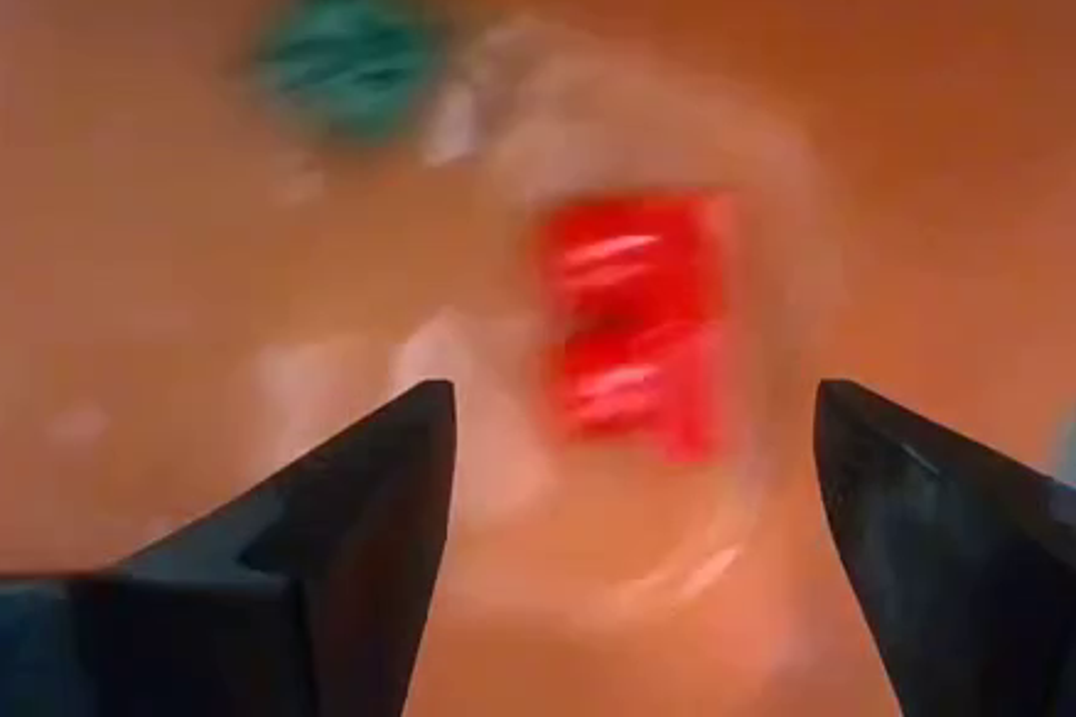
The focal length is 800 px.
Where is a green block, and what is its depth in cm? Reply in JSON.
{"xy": [347, 40], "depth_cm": 18.4}
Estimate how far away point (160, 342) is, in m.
0.185
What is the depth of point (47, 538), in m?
0.185
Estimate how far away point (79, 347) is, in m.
0.182
